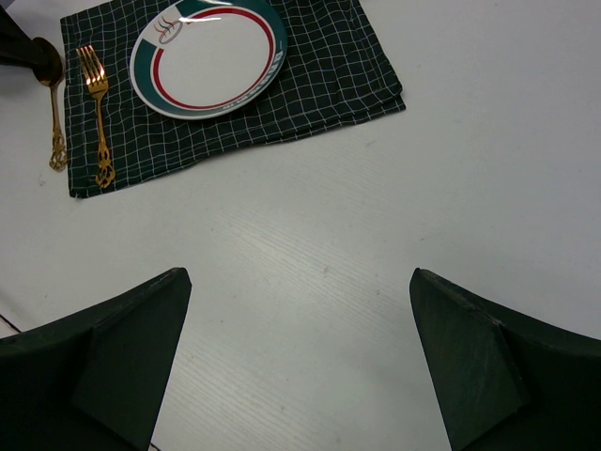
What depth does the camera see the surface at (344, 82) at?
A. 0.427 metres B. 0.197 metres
A
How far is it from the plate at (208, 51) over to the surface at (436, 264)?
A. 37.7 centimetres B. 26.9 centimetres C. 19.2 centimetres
A
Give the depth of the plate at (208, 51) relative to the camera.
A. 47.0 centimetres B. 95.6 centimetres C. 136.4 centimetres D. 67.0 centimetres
A
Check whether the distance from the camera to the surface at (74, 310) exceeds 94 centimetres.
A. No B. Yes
A
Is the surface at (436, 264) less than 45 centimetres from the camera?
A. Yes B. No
A
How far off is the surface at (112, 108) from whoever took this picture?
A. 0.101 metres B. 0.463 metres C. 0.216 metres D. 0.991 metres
B
